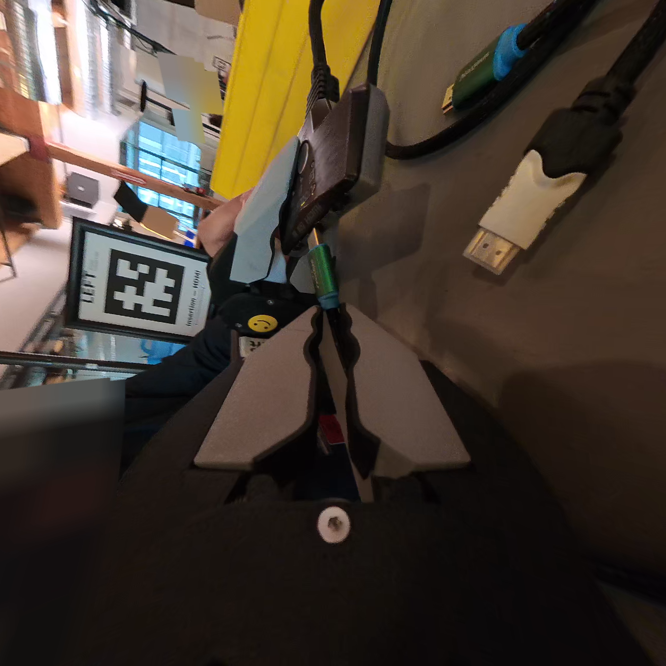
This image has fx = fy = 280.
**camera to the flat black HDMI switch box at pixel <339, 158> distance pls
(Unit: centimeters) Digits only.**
11.2

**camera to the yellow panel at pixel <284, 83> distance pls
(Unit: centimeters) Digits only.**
26.6

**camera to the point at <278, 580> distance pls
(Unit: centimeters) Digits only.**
4.3

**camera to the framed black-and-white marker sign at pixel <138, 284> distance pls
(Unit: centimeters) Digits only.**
66.1

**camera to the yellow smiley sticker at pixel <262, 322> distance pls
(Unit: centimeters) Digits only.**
24.8

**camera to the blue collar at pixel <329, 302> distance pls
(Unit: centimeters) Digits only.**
14.6

